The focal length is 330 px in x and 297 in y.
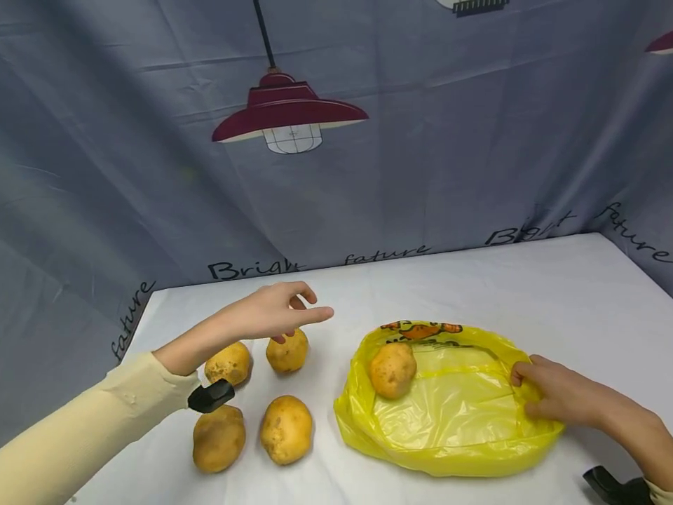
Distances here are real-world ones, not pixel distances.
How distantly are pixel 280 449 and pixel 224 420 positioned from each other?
0.309ft

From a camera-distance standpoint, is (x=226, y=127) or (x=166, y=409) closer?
(x=166, y=409)

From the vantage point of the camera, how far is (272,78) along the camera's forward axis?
39.9 cm

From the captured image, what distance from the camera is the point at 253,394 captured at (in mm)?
539

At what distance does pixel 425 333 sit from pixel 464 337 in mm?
60

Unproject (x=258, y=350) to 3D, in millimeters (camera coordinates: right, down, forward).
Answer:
(-140, 196, 606)

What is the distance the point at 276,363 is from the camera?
530 millimetres

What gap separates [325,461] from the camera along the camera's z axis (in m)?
0.457

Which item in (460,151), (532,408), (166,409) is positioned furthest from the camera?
(460,151)

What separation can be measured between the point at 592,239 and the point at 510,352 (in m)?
0.423

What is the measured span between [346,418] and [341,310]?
0.749ft

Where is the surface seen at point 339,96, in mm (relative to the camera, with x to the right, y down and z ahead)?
(4, -217, 417)

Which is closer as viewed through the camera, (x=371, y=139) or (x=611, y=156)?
(x=371, y=139)

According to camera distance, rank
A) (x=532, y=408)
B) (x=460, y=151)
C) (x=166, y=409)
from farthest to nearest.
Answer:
1. (x=460, y=151)
2. (x=532, y=408)
3. (x=166, y=409)

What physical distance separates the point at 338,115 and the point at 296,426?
0.464 meters

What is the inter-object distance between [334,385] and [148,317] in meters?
0.417

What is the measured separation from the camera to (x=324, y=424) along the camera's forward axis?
1.614 ft

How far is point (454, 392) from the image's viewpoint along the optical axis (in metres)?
0.493

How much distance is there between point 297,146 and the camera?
47.2cm

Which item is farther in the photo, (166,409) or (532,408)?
(532,408)

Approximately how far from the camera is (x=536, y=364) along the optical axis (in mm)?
450

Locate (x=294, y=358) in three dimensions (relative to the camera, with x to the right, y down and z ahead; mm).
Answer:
(-68, 191, 542)

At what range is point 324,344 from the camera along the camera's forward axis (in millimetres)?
594
